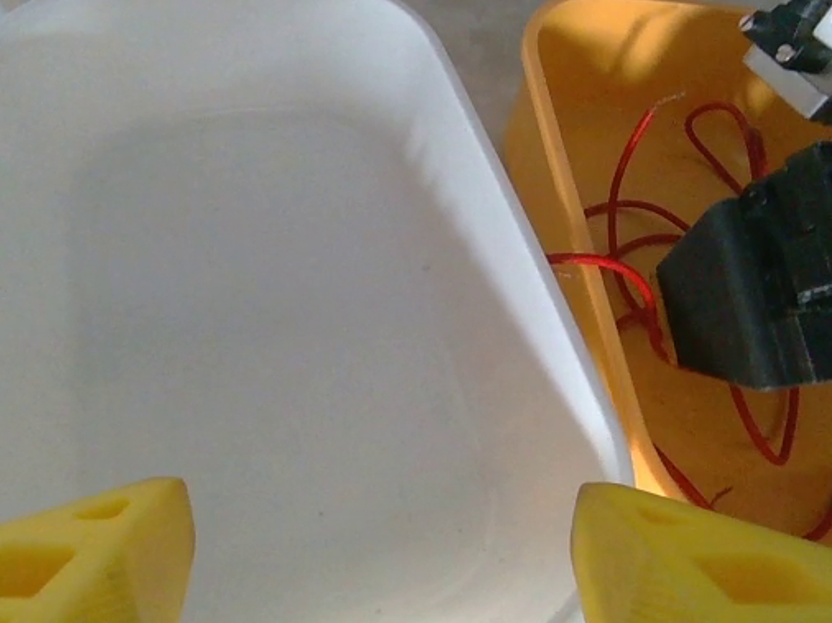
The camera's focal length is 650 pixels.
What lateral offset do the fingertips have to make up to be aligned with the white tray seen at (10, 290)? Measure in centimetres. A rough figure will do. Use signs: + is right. -10
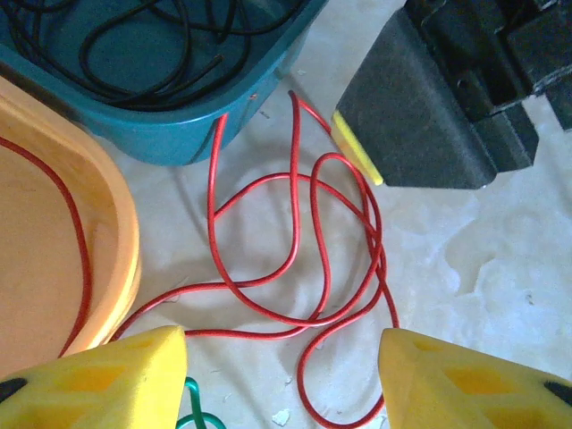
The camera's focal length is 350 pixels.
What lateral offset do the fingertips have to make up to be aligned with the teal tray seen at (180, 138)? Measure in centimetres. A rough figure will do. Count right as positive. -4
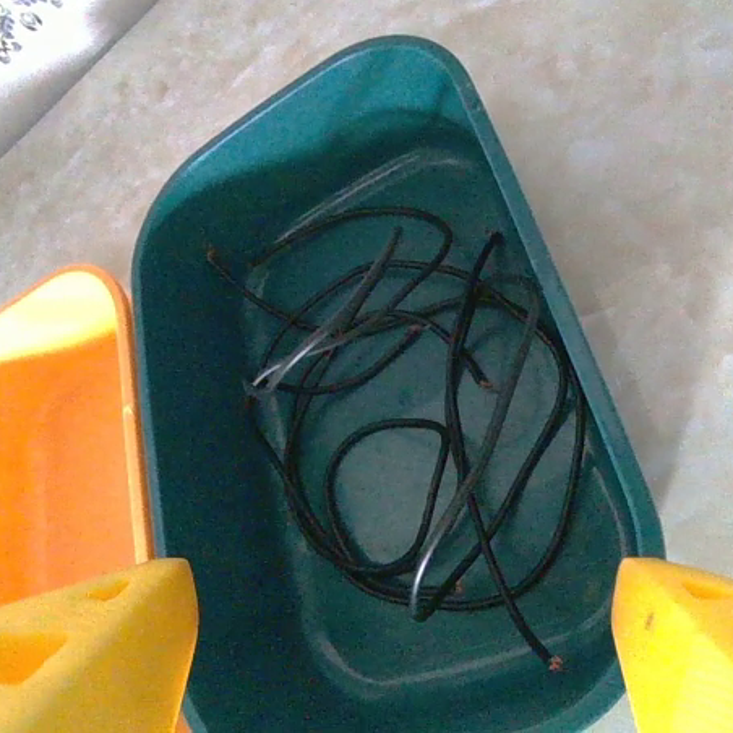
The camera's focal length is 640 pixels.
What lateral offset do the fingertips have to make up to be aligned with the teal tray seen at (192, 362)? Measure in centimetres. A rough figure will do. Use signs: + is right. -9
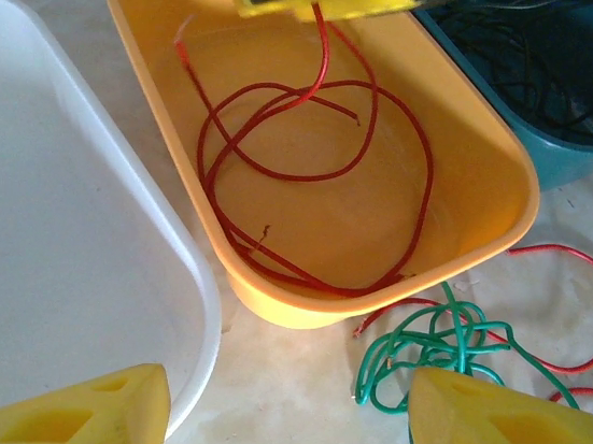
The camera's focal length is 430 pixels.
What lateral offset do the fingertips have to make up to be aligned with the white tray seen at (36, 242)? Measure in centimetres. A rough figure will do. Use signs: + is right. -13
